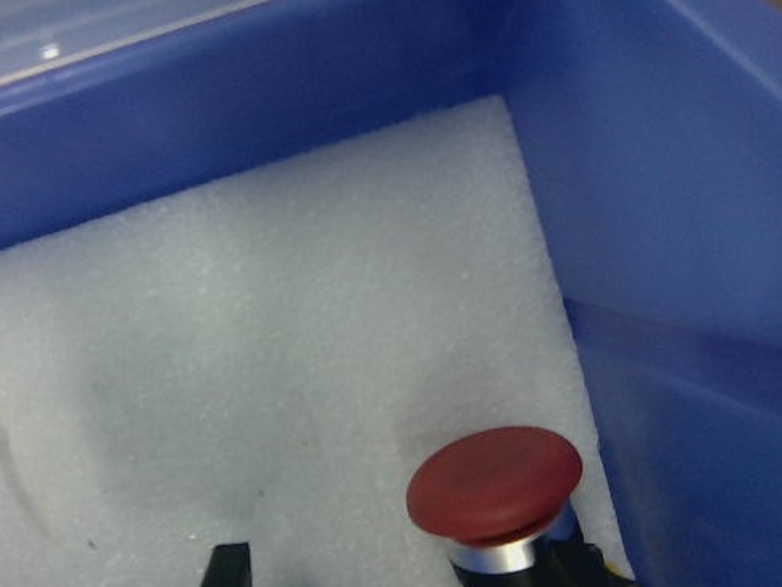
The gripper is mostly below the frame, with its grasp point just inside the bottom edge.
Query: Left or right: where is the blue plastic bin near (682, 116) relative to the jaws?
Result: right
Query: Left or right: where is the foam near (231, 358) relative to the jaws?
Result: left
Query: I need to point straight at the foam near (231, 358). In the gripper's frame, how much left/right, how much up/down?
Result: left: 3.7cm, up: 4.5cm
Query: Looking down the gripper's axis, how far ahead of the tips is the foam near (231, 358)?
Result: 1.9cm
